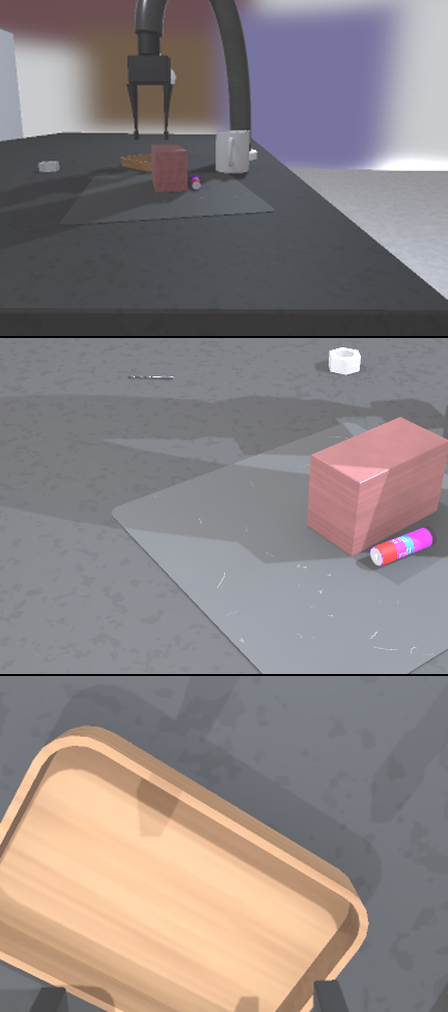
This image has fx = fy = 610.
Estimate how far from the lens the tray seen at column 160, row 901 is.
~20.7 centimeters
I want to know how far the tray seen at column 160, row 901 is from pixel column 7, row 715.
~7.5 centimeters
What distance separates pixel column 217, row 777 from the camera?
~19.6 centimeters
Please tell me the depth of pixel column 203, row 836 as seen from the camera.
~19.9 centimeters
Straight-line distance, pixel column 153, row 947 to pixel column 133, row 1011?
~2.2 centimeters
